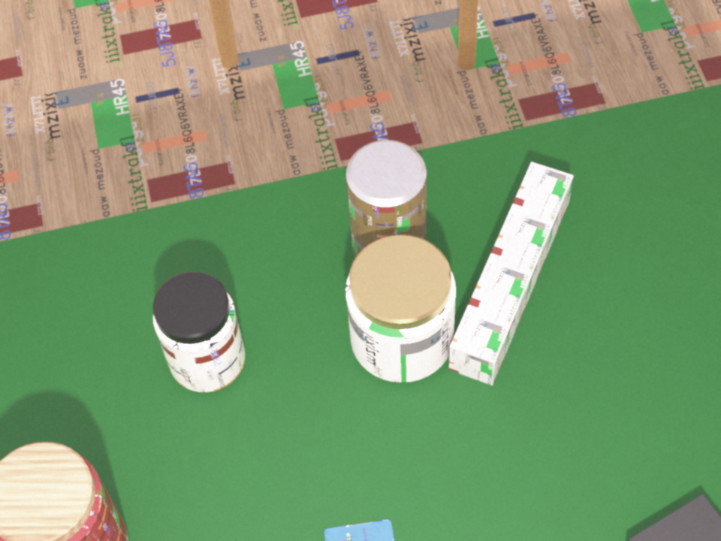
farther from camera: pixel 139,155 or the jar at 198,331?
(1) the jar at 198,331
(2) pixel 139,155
2
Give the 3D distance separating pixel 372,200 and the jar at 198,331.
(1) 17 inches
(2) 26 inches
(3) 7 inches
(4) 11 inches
3
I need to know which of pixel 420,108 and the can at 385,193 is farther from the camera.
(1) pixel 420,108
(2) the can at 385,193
1
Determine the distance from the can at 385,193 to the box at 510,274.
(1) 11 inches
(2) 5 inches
2
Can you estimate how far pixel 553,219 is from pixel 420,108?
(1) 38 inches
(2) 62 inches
1
